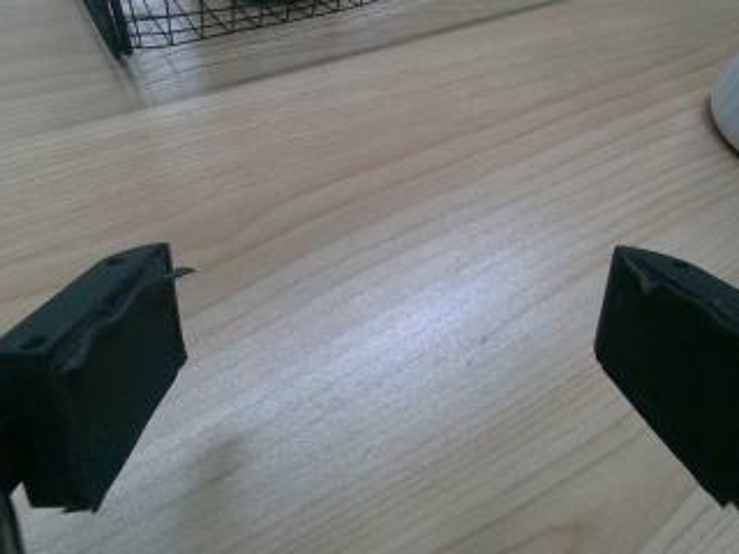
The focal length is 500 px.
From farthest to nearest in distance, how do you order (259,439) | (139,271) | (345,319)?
(345,319), (259,439), (139,271)

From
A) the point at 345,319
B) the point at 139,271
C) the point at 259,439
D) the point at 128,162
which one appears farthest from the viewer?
the point at 128,162

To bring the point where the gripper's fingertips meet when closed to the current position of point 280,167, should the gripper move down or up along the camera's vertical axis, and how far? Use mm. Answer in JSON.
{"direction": "up", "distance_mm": 42}

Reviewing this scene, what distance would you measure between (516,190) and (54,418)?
0.560 ft

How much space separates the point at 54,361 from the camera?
6.2cm

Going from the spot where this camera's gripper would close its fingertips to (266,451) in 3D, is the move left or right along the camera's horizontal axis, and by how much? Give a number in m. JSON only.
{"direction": "left", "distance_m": 0.034}

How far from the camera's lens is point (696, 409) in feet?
0.249

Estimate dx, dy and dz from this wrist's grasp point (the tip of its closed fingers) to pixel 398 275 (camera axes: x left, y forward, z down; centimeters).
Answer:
(-0.2, 5.4, -0.2)

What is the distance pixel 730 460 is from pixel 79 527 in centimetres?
13.1

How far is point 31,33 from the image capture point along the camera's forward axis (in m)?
0.205

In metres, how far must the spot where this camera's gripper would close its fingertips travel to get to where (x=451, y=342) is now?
0.050

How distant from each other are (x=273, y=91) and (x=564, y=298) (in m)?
0.139

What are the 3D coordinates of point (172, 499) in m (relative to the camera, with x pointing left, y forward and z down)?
(0.048, 0.121, 0.055)

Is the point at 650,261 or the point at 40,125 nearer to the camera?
the point at 650,261

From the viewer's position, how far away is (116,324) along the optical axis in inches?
2.88

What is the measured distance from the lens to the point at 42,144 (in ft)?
0.571

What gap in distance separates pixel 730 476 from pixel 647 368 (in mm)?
20

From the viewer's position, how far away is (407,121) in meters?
0.207

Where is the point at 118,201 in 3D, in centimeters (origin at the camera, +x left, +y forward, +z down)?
(8.4, 16.6, -2.5)

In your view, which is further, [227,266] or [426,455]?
[227,266]

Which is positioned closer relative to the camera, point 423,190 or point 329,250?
point 329,250

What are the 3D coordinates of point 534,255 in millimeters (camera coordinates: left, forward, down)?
(-58, 178, -8)

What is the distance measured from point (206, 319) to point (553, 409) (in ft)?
0.346

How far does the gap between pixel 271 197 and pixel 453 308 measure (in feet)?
0.241

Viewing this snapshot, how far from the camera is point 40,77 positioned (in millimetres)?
192

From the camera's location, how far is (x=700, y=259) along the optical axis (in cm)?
18.8

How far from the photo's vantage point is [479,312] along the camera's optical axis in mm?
162
